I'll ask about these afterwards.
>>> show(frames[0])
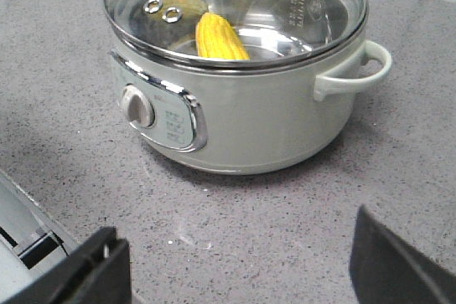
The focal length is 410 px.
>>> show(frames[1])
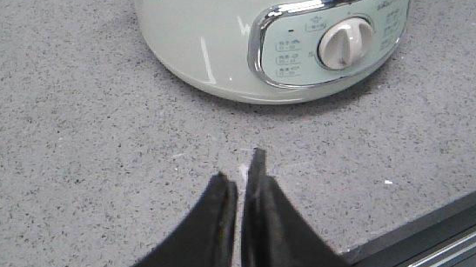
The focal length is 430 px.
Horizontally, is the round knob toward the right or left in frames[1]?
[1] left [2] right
[2] right
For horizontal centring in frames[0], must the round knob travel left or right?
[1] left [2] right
[2] right
